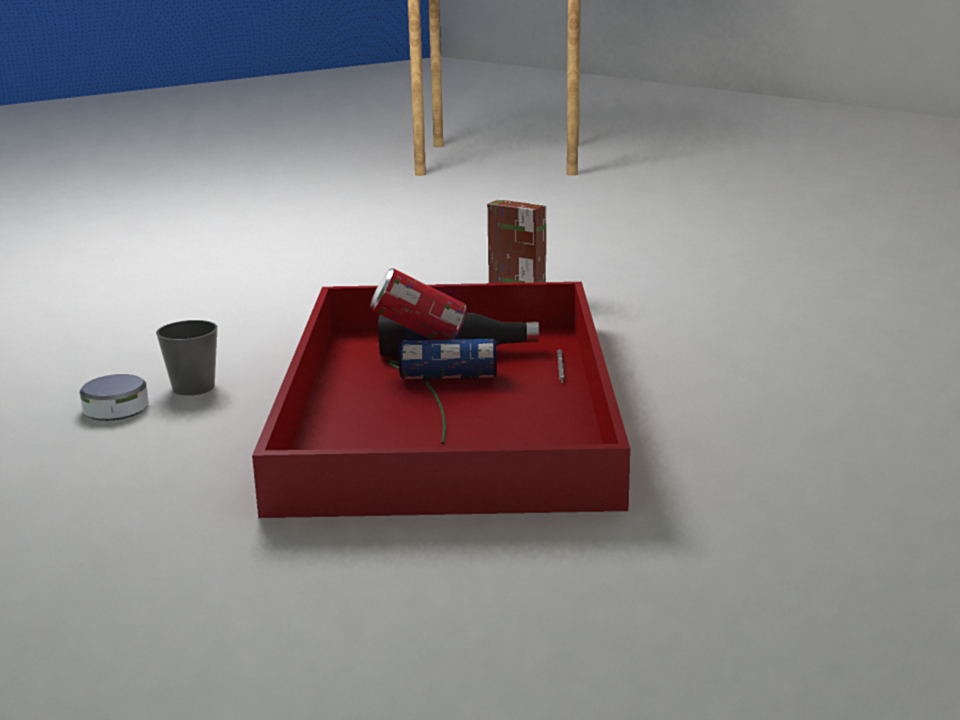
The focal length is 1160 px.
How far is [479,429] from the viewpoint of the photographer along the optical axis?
57.13 inches

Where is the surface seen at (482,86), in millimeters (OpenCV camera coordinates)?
(9, -1038, 4403)

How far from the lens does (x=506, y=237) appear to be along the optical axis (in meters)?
1.907

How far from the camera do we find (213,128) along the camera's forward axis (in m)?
3.625

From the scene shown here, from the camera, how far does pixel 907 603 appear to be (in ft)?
3.527

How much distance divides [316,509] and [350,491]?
43 millimetres

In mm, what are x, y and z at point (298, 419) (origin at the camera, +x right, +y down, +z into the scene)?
(-229, 75, 1466)

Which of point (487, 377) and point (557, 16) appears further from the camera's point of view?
point (557, 16)

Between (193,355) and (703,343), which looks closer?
(193,355)

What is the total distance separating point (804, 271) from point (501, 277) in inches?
22.01

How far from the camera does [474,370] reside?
158.1 centimetres

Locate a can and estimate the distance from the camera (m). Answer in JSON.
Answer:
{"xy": [448, 359], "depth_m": 1.575}

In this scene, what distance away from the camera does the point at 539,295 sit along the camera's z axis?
1.781 metres

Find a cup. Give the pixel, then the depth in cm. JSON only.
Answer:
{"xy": [189, 355], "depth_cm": 155.2}

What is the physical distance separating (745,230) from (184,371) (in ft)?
4.094

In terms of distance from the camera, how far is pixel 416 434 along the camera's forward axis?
1441 millimetres

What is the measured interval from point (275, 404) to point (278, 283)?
0.743 meters

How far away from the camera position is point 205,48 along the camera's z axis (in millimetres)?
4625

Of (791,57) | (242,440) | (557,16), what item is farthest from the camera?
(557,16)
